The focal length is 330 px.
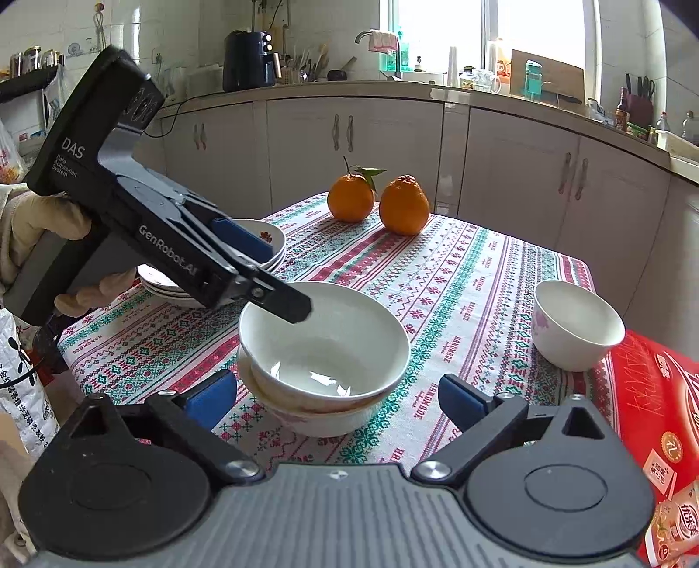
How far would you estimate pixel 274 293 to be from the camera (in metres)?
0.173

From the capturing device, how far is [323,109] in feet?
3.598

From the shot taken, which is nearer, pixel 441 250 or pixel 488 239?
pixel 441 250

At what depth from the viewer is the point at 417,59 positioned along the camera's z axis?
127.3cm

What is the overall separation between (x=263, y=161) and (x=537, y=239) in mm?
1180

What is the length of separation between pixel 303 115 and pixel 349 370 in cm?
122.3

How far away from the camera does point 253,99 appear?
1188 mm

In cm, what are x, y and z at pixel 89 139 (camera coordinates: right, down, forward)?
(-12.2, -7.8, 10.9)

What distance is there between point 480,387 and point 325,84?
1.180 m

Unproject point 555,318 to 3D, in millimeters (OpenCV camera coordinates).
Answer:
(236, 20, 300)

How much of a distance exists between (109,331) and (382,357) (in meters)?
0.296

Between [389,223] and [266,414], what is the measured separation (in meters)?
0.362

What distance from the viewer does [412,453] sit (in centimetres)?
20.3

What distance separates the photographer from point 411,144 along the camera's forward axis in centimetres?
102.7

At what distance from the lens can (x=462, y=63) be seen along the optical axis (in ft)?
3.706

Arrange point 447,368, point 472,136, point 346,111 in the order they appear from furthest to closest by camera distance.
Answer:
point 346,111
point 472,136
point 447,368

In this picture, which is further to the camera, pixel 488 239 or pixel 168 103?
pixel 168 103

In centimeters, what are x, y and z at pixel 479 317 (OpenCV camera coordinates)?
(15.4, 1.9, 33.4)

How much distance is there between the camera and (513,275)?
41.4 centimetres

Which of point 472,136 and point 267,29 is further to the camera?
point 267,29

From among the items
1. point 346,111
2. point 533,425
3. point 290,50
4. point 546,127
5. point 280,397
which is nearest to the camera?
point 533,425

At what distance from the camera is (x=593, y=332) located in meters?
0.267

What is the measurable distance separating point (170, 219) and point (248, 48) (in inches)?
59.11
